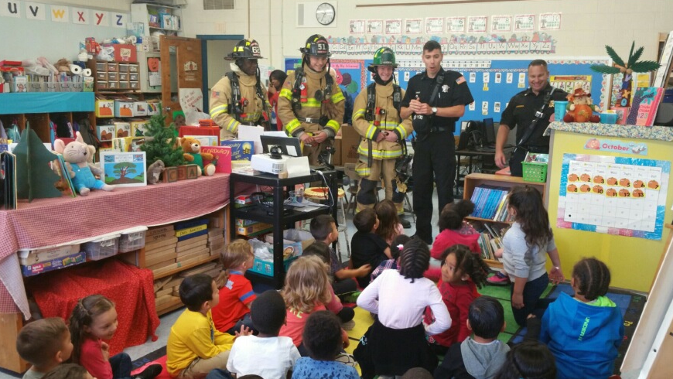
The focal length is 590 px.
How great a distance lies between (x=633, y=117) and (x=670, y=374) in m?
2.99

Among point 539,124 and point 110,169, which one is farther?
point 539,124

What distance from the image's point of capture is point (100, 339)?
2.93 m

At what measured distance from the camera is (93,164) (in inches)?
157

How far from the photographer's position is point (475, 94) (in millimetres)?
8591

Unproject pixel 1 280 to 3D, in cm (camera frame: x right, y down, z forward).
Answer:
(-181, 49, 323)

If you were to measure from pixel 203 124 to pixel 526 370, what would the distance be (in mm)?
3802

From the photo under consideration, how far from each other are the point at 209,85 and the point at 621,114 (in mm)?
8208

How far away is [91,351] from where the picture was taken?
9.37 feet

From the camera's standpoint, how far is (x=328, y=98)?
6.04m

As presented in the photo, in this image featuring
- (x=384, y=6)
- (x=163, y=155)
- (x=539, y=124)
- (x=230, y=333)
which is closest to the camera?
(x=230, y=333)

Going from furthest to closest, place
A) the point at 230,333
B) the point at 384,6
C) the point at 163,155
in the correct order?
the point at 384,6
the point at 163,155
the point at 230,333

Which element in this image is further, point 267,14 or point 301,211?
point 267,14

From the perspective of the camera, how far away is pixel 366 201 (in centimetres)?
601

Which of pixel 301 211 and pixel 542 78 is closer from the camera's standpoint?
pixel 301 211

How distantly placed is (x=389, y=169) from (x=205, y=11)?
19.8ft

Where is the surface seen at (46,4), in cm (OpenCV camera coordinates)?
(-425, -272, 876)

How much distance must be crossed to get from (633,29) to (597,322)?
19.0ft

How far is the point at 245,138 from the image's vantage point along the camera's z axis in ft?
17.2

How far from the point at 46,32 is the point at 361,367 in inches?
306

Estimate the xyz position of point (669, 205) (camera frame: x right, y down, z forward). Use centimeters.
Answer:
(246, 12, 425)

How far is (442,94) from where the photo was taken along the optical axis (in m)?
5.58

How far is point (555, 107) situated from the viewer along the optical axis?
4686mm
